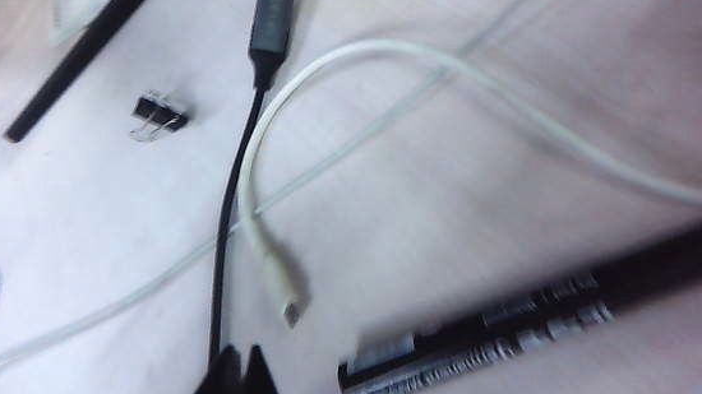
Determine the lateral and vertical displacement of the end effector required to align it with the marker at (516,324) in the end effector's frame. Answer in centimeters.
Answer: 7.6cm right and 6.9cm down.
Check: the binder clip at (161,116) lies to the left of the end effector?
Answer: Yep.
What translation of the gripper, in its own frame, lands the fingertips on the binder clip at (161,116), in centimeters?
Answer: 7.2cm left, 7.9cm down and 21.0cm forward.
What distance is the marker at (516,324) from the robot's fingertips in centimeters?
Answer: About 12.1cm.
